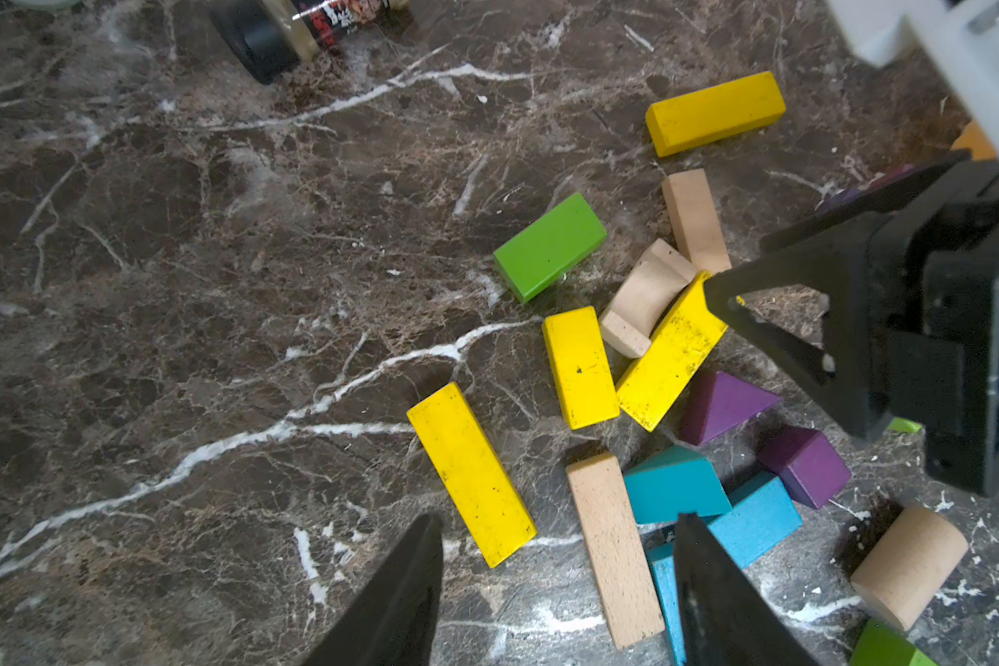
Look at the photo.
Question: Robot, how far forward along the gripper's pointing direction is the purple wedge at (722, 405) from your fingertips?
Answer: Along the gripper's pointing direction, the purple wedge at (722, 405) lies ahead of the fingertips by 11.7 centimetres.

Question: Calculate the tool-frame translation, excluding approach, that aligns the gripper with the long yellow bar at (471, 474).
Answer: The in-plane displacement from the gripper axis to the long yellow bar at (471, 474) amounts to 4.6 centimetres to the left and 9.0 centimetres down.

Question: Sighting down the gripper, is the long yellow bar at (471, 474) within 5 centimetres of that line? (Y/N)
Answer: N

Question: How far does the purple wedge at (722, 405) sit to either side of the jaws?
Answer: With respect to the gripper tips, the lateral displacement of the purple wedge at (722, 405) is 9.1 centimetres to the right.

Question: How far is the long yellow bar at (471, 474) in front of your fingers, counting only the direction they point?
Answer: Projected onto the approach axis, the distance from the fingertips to the long yellow bar at (471, 474) comes to 9.7 centimetres.

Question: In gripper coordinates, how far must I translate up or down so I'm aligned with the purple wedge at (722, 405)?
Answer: The TCP, moving up or down in the tool frame to center on the purple wedge at (722, 405), needs to go 6.3 centimetres down.

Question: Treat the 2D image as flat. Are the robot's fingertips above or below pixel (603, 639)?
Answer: The robot's fingertips appear above pixel (603, 639) in the 2D image.

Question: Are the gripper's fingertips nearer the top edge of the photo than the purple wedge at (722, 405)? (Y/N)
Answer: N.

